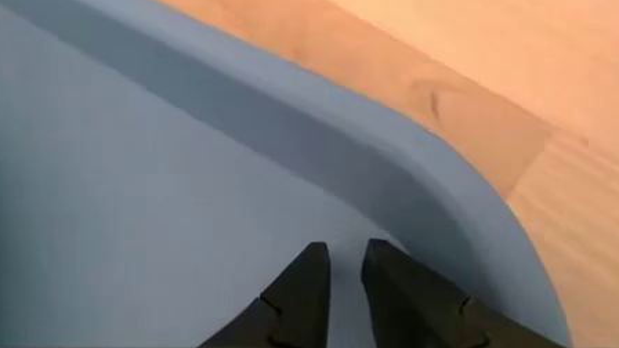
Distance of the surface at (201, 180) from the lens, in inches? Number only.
4.9
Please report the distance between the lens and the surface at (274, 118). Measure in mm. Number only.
108
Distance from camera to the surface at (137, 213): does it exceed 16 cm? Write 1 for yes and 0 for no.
0
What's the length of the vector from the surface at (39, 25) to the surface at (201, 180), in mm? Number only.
85
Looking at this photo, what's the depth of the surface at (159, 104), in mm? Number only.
135
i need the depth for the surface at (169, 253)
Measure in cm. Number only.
12.0
